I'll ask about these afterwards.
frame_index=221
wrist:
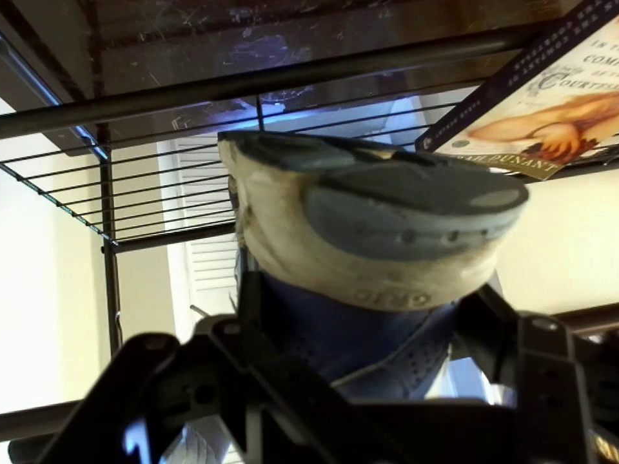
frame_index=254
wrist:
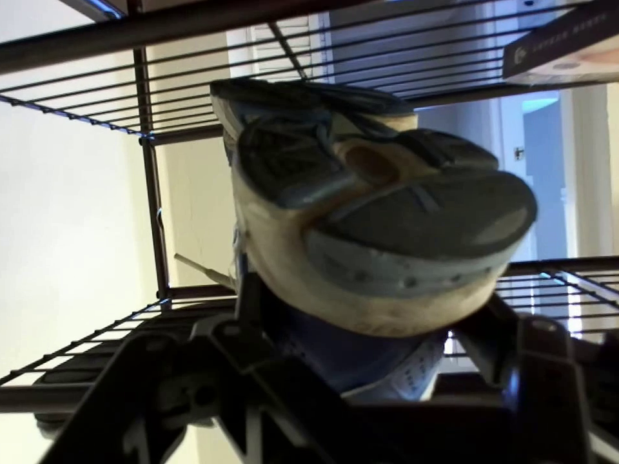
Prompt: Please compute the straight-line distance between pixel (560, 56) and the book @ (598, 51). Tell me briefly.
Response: The 3D distance between pixel (560, 56) and the book @ (598, 51) comes to 1.7 cm.

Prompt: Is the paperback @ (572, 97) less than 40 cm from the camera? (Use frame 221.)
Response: yep

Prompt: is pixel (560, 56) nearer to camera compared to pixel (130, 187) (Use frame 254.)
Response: yep

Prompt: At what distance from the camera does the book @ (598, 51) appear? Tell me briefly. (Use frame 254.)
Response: The depth of the book @ (598, 51) is 24.2 cm.

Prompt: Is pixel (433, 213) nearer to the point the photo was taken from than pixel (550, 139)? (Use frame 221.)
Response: yep

